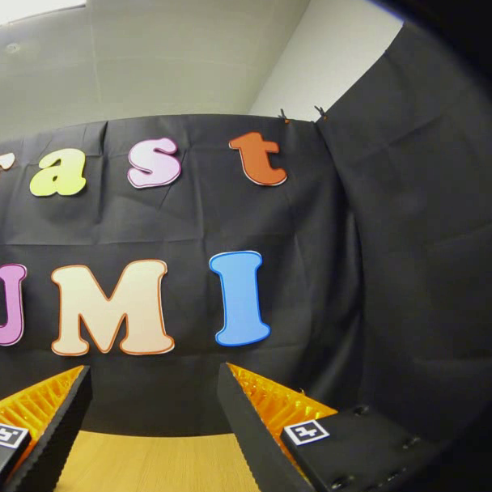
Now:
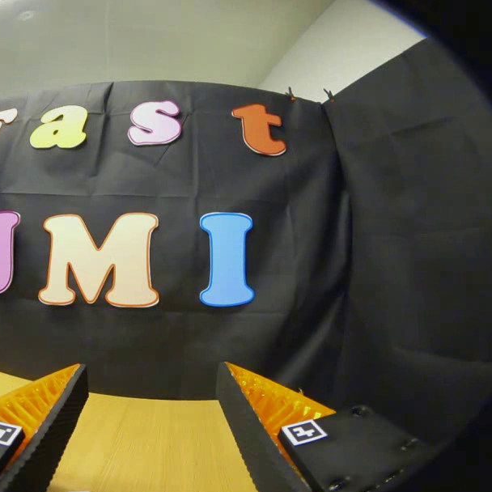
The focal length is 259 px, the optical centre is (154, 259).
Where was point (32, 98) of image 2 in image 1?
[28, 141]
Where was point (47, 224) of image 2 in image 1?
[54, 276]
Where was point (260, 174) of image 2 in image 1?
[264, 206]
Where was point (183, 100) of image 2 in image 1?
[179, 136]
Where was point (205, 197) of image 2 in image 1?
[212, 236]
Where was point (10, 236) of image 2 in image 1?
[18, 289]
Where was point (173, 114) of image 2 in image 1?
[171, 152]
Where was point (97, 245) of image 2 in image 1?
[107, 295]
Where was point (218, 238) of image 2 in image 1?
[229, 278]
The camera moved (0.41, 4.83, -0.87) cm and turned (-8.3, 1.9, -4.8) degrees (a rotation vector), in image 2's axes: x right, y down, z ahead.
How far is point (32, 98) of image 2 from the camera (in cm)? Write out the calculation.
Match in image 1: (28, 141)
Lens distortion: too large to triangulate
Depth by eye: about 94.8 cm
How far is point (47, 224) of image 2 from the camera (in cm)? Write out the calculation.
Match in image 1: (54, 276)
Lens distortion: too large to triangulate
Depth by eye: about 82.1 cm
